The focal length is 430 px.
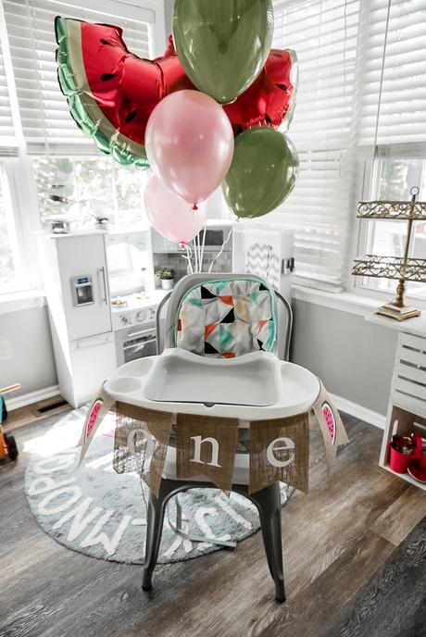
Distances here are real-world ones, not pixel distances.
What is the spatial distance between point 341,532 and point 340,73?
238 centimetres

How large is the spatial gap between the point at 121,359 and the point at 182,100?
199 cm

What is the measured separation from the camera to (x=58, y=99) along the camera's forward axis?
2.68m

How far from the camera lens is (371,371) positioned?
100 inches

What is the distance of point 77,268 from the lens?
255 centimetres

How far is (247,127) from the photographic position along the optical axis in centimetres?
156

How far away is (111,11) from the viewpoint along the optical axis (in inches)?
110

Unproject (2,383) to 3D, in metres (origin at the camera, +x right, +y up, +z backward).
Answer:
(-1.37, -0.42, -2.77)

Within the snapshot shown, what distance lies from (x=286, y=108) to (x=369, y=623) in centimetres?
186

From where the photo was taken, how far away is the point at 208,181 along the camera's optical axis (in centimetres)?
127

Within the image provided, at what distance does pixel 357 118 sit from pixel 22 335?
243 centimetres

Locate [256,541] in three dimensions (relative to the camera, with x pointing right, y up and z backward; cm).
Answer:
(18, -93, -178)

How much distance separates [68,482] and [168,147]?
5.58ft

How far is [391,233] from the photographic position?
2.49 metres

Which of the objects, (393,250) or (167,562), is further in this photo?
(393,250)

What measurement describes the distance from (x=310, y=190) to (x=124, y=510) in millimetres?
2136

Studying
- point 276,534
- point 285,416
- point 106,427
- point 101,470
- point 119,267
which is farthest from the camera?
point 119,267

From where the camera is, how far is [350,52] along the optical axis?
2.35m

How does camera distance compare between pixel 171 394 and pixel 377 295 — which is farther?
pixel 377 295

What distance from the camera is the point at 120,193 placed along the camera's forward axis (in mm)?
3203

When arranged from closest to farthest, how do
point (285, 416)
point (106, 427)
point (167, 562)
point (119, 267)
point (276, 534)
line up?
point (285, 416), point (276, 534), point (167, 562), point (106, 427), point (119, 267)

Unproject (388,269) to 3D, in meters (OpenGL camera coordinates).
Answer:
(0.85, 0.24, -2.07)

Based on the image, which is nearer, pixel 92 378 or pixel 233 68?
pixel 233 68
